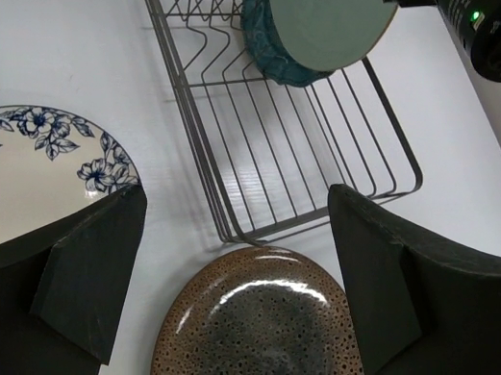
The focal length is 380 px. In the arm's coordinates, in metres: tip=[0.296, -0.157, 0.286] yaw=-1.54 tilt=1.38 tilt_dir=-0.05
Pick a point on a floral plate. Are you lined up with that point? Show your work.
Floral plate: at (21, 167)
Where the gripper would land if lowered vertically: (137, 280)
Gap right in the image ≈ -0.125 m
Gap up in the image ≈ 0.098 m
Image right, in the arm's axes = (cos(yaw), sin(yaw)) = (cos(-1.54), sin(-1.54)) = (0.031, -1.000)
Image up, in the arm's axes = (-sin(yaw), cos(yaw)) = (1.000, 0.031)
Move = gap right * image right + gap up * image up = -0.125 * (0.031, -1.000) + 0.098 * (1.000, 0.031) = (0.094, 0.128) m
Goal = tip + move = (0.296, -0.157) + (0.094, 0.128) = (0.390, -0.029) m
Length of the move = sqrt(0.094^2 + 0.128^2) = 0.159 m
Lined up (within 0.02 m)? 0.159 >= 0.02, so no
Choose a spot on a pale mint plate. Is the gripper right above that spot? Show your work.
Pale mint plate: at (331, 16)
Where the gripper would land if lowered vertically: (137, 280)
Gap right in the image ≈ 0.142 m
Gap up in the image ≈ 0.250 m
Image right, in the arm's axes = (cos(yaw), sin(yaw)) = (cos(-1.54), sin(-1.54)) = (0.031, -1.000)
Image up, in the arm's axes = (-sin(yaw), cos(yaw)) = (1.000, 0.031)
Move = gap right * image right + gap up * image up = 0.142 * (0.031, -1.000) + 0.250 * (1.000, 0.031) = (0.254, -0.134) m
Goal = tip + move = (0.296, -0.157) + (0.254, -0.134) = (0.550, -0.291) m
Length of the move = sqrt(0.254^2 + (-0.134)^2) = 0.287 m
Lined up (within 0.02 m)? 0.287 >= 0.02, so no
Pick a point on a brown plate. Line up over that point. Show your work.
Brown plate: at (263, 312)
Where the gripper would land if lowered vertically: (137, 280)
Gap right in the image ≈ 0.134 m
Gap up in the image ≈ -0.025 m
Image right, in the arm's axes = (cos(yaw), sin(yaw)) = (cos(-1.54), sin(-1.54)) = (0.031, -1.000)
Image up, in the arm's axes = (-sin(yaw), cos(yaw)) = (1.000, 0.031)
Move = gap right * image right + gap up * image up = 0.134 * (0.031, -1.000) + (-0.025) * (1.000, 0.031) = (-0.021, -0.135) m
Goal = tip + move = (0.296, -0.157) + (-0.021, -0.135) = (0.275, -0.292) m
Length of the move = sqrt((-0.021)^2 + (-0.135)^2) = 0.137 m
Lined up before moving (within 0.02 m)? 0.137 >= 0.02, so no
